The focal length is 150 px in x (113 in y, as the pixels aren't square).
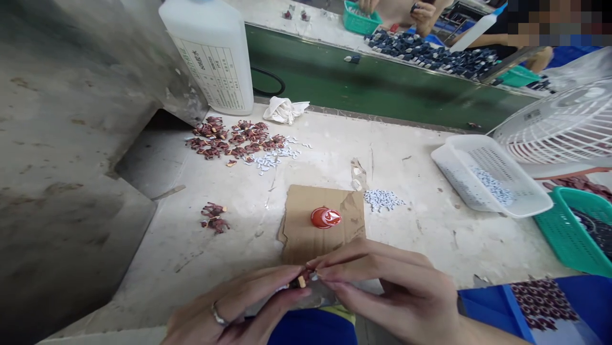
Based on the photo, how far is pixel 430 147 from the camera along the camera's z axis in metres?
0.36

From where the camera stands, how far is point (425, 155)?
0.34 metres

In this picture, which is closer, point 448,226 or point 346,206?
point 346,206

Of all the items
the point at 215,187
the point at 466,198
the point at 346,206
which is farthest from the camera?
the point at 466,198

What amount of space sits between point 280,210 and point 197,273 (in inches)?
5.00

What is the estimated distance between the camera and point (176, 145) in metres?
0.23

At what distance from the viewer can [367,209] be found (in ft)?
0.82

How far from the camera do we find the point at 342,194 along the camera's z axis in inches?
9.79

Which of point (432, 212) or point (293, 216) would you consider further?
point (432, 212)

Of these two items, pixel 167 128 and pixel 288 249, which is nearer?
pixel 288 249

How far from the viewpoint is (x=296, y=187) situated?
239 mm

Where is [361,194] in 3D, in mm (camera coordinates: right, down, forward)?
(102, 48, 256)

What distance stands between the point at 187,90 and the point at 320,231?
31.3cm

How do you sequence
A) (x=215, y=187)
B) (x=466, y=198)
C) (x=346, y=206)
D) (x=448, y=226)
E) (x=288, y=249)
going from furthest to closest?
(x=466, y=198) > (x=448, y=226) > (x=346, y=206) > (x=215, y=187) > (x=288, y=249)

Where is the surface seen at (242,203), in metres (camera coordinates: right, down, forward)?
(-0.086, 0.057, 0.213)

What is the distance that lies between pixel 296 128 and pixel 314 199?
0.602 feet

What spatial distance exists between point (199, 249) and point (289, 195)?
13.9 cm

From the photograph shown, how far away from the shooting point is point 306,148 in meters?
0.28

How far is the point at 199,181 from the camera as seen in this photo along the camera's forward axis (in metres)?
0.21

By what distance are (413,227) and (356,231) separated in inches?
4.33

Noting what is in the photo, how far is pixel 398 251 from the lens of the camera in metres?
0.13

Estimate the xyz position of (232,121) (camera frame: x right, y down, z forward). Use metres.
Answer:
(-0.124, -0.120, 0.262)

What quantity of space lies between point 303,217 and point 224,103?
267mm
